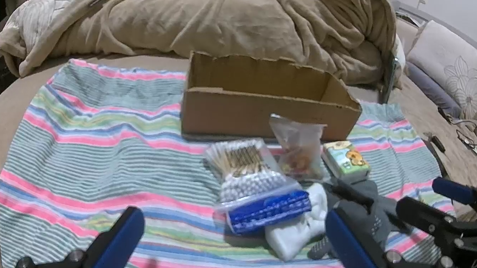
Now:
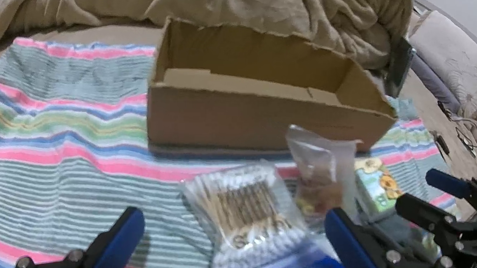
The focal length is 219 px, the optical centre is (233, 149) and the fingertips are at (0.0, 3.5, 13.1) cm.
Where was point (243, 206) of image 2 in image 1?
[240, 158]
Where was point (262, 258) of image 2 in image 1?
[251, 188]
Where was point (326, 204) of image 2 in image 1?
[298, 163]
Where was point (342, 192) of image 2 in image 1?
[310, 156]
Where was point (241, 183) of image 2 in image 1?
[240, 146]
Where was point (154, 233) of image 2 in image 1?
[183, 179]
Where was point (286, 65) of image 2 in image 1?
[278, 82]
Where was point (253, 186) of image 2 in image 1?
[247, 148]
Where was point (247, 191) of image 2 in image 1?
[243, 150]
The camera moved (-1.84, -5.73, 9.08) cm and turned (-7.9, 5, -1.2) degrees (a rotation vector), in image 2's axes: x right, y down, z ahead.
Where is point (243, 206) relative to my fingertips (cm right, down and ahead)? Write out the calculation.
In image 1: (240, 158)
Lens distortion: small
Corrected for the turn = (240, 158) rotated by (7.9, -5, 1.2) degrees = (221, 128)
Disparity in y = 128 - 206 = -78 px
Pixels from centre = 128 - 149 = -21 px
Depth = (focal length · move down - pixels from centre · move ahead) / disparity = (219 · (-5.73) - (-21) · 9.08) / (-78) = (-1254.87 - (-190.68)) / (-78) = -1064.19 / (-78) = 13.6 cm
Right of the camera ≈ 0.7 cm
Down from the camera ≈ 3.7 cm
Offset = (right, down, depth) - fingertips = (0.7, 3.7, 13.6) - (0.0, 3.5, 13.1) = (0.7, 0.2, 0.5) cm
Would closing now pinch that exact spot? yes
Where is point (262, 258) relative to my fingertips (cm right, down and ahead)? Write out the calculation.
In image 1: (251, 188)
Lens distortion: too large to triangulate
Estimated depth ≈ 11.7 cm
Right of the camera ≈ 1.7 cm
Down from the camera ≈ 6.5 cm
Offset = (right, down, depth) - fingertips = (1.7, 6.5, 11.7) - (0.0, 3.5, 13.1) = (1.7, 3.0, -1.4) cm
Would closing now pinch that exact spot? no
